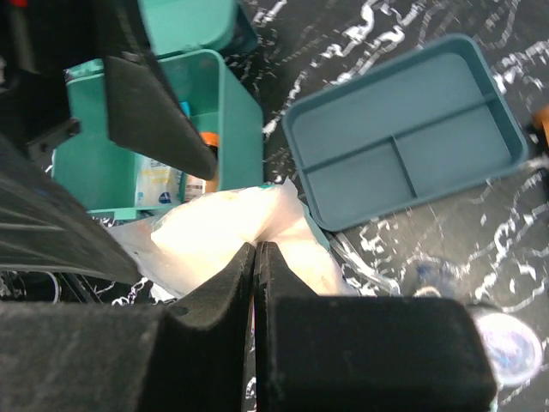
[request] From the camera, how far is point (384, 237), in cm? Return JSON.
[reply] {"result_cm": 37.2}
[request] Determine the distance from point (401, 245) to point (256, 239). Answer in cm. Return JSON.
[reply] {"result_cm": 27.1}
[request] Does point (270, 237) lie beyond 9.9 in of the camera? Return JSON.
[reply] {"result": false}
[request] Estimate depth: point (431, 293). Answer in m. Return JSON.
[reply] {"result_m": 0.343}
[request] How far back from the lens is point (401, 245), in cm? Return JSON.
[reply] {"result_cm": 36.5}
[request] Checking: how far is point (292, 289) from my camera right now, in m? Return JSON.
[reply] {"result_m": 0.088}
